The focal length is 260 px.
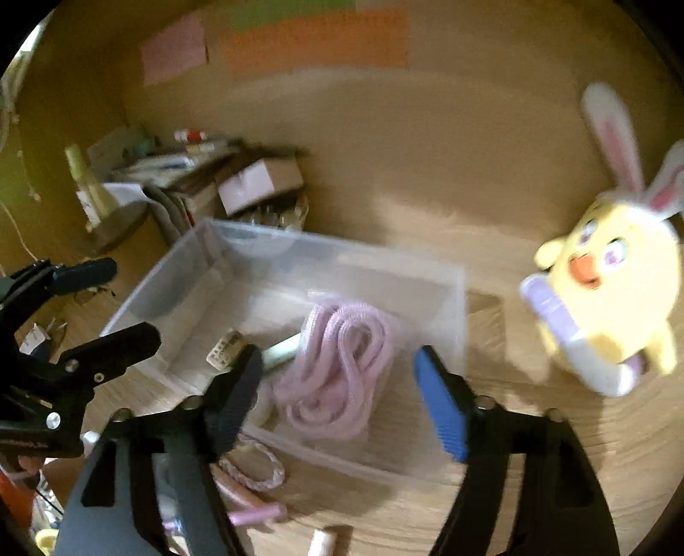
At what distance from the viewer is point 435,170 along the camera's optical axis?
246 millimetres

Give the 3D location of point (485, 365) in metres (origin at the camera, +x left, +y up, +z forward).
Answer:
(-0.139, -0.075, 0.209)

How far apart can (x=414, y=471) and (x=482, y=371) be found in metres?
0.109

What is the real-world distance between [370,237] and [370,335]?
0.162 metres

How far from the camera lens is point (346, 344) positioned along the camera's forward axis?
0.653ft

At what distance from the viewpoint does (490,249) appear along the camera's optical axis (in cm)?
28.3

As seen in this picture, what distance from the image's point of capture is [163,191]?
0.732ft

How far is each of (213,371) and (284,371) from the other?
0.078 meters

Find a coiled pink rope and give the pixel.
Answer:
[338,368]

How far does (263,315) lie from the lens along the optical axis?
26.0cm

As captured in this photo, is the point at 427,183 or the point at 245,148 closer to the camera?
the point at 427,183

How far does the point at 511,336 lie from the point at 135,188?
414 mm

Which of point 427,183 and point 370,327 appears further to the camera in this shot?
point 427,183

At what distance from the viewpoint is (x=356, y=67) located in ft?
0.632

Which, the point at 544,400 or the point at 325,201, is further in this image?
the point at 325,201

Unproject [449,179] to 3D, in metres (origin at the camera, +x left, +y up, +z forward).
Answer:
(-0.121, 0.112, 0.247)

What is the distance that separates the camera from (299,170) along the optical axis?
29.8 cm

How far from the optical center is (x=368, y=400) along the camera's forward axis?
175 millimetres
